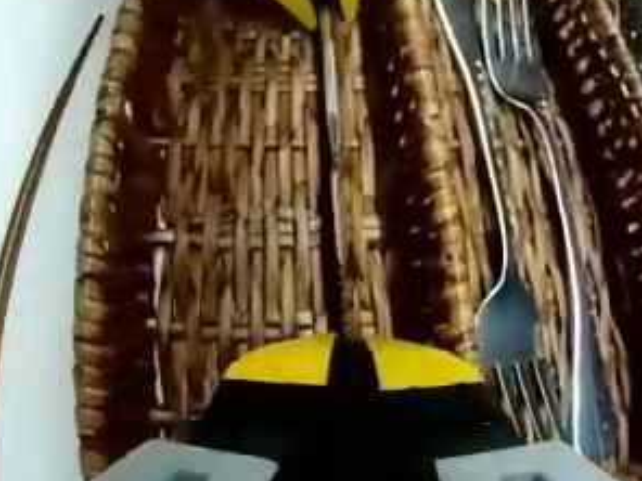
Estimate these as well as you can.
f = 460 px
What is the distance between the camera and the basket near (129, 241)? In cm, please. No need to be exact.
12
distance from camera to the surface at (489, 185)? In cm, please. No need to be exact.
15
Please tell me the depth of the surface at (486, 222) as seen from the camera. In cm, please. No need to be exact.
15
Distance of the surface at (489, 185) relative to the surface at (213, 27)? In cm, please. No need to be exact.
12
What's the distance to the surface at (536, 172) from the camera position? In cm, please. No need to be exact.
15
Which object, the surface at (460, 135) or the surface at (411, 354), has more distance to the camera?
surface at (460, 135)
